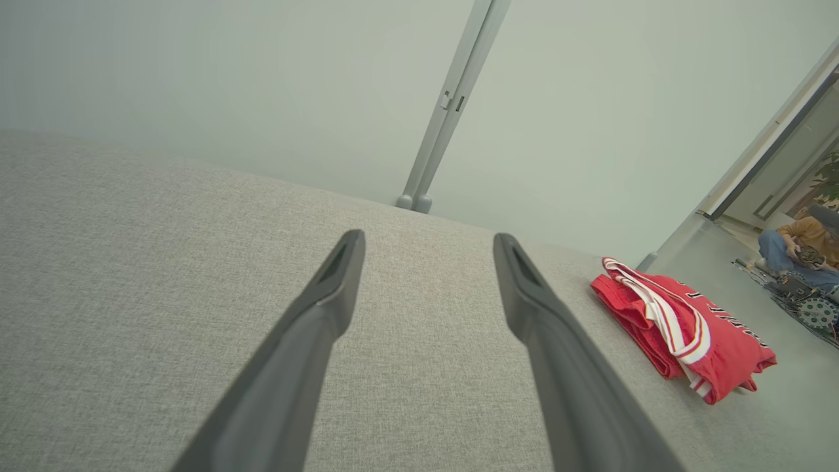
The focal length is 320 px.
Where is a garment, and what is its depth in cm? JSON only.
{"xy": [687, 328], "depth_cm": 36.7}
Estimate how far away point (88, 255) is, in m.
0.219
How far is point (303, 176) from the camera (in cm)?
70.3
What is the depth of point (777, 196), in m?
3.104
